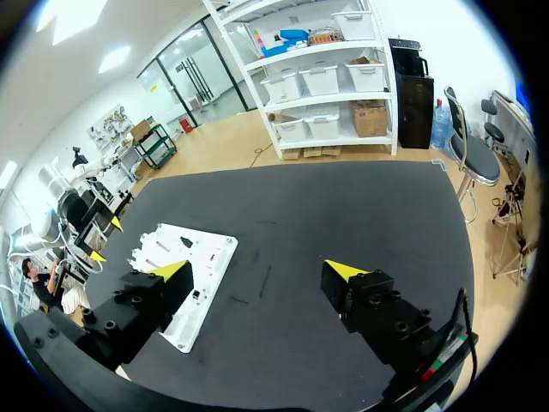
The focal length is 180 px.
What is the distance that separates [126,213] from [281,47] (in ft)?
4.965

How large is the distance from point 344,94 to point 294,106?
1.342ft

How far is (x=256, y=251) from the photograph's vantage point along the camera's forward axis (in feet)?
1.071

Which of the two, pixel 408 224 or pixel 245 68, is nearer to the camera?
pixel 408 224

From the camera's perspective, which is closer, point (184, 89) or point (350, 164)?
point (350, 164)

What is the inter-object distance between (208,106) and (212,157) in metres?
1.721

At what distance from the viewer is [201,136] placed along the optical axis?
308.2 cm

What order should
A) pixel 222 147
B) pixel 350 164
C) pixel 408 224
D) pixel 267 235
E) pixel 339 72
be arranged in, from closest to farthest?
pixel 408 224
pixel 267 235
pixel 350 164
pixel 339 72
pixel 222 147

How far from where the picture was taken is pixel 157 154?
2905 millimetres

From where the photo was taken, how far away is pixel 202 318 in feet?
0.847

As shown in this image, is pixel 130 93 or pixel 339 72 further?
pixel 130 93

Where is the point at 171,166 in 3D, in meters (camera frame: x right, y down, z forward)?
(-1.512, -0.568, 2.675)

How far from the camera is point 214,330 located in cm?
24.2

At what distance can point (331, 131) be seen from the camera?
1354mm

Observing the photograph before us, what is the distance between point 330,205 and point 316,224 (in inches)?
1.94

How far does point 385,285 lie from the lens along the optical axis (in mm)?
63

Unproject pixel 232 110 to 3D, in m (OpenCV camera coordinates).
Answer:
(-0.611, -1.765, 3.205)

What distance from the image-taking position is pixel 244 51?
2.065 metres

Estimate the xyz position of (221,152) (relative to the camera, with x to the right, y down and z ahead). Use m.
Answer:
(-0.553, -0.630, 2.268)

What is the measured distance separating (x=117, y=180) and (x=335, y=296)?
14.120ft

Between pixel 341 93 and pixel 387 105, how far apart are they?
402 mm

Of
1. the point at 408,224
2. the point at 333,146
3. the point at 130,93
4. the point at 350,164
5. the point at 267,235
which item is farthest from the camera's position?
the point at 130,93

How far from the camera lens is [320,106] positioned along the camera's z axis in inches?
54.30
